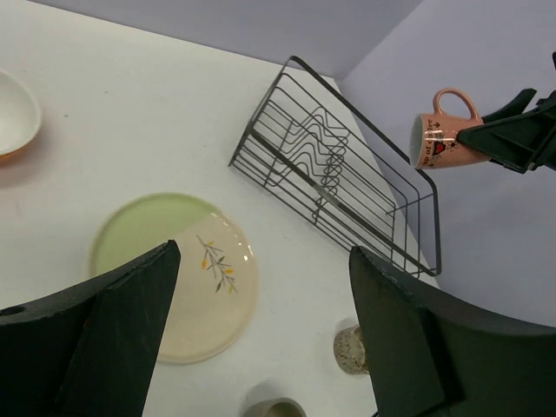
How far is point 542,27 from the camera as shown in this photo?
2.035ft

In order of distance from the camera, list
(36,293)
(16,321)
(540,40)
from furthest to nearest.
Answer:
1. (540,40)
2. (36,293)
3. (16,321)

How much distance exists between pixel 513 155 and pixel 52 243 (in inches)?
20.24

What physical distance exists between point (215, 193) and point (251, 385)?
263mm

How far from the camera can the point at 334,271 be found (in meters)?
0.581

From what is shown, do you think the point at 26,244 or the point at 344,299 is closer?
the point at 26,244

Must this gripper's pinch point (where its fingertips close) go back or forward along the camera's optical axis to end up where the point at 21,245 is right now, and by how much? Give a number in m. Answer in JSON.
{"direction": "forward", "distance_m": 0.185}

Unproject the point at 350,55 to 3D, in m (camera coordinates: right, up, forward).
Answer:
(0.187, 0.395, 0.859)

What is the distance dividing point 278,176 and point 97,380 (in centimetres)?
53.4

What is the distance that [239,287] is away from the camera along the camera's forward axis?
452 mm

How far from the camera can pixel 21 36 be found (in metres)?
0.434

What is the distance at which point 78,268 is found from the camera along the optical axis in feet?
1.165

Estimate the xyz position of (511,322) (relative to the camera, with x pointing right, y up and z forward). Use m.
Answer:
(0.049, -0.023, 0.070)

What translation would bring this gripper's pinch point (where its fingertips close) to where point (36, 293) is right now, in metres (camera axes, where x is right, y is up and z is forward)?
(-0.226, -0.062, 0.175)

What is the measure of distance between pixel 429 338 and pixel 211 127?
535 millimetres

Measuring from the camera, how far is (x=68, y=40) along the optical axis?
47.2 cm

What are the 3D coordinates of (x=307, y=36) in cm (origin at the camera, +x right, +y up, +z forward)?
(6.6, 38.1, 73.8)

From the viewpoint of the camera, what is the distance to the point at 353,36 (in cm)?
79.8

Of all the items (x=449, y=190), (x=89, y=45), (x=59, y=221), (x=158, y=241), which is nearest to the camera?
(x=59, y=221)

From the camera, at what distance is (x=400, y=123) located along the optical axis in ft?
2.760

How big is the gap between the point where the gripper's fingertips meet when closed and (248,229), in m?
0.365

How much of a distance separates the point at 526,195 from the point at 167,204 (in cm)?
67.6

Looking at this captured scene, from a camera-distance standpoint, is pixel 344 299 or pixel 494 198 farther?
pixel 494 198

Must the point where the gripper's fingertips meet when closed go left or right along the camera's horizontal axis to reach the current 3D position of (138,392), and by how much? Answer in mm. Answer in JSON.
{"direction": "left", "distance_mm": 39}

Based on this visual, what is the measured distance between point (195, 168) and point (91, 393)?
17.37 inches

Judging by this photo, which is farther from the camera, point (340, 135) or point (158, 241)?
point (340, 135)

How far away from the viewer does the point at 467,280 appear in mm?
766
